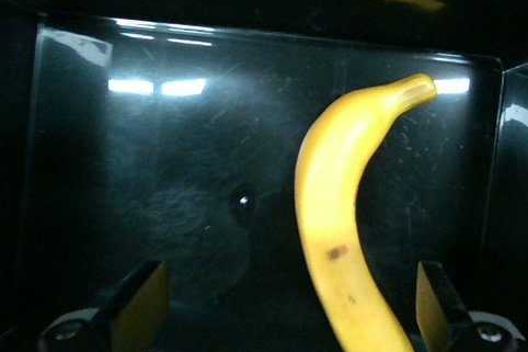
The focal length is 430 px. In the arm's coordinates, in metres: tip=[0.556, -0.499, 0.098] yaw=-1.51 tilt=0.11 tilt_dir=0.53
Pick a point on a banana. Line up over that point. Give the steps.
Banana: pixel (339, 147)
Going straight down, the gripper lands at: (305, 243)
Error right in the picture ≈ 0.018 m
Error up in the picture ≈ 0.050 m
Picture right, in the arm's axes = (cos(yaw), sin(yaw)) = (cos(-1.51), sin(-1.51)) = (0.061, -0.998)
Picture up, in the arm's axes = (-sin(yaw), cos(yaw)) = (0.998, 0.061)
Move = error right × picture right + error up × picture up = 0.018 × (0.061, -0.998) + 0.050 × (0.998, 0.061) = (0.051, -0.015) m
New position = tip + move = (0.556, -0.499) + (0.051, -0.015) = (0.607, -0.514) m
Length of the move = √(0.051² + (-0.015)²) = 0.053 m
Lined up before the move (within 0.02 m)? 0.053 ≥ 0.02, so no
